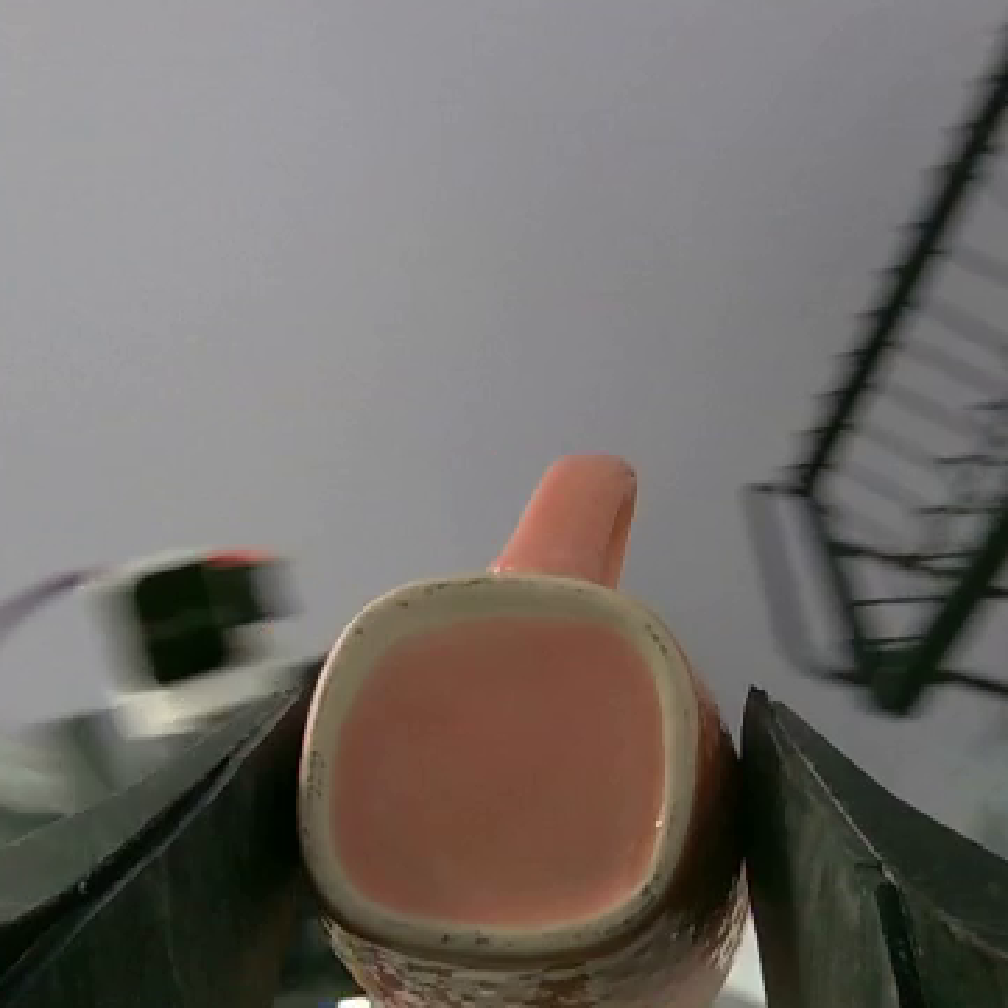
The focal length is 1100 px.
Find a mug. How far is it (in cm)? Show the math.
Location: (520, 827)
Opposite edges: (307, 867), (719, 717)
Apparent size = √((719 − 307)² + (867 − 717)²) = 438 px
Actual size ≈ 4.7 cm
Depth = focal length × actual size ÷ apparent size = 1100 × 4.7 ÷ 438 = 11.8 cm
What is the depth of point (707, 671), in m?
0.748
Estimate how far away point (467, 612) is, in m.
0.126
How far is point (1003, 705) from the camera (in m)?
0.758
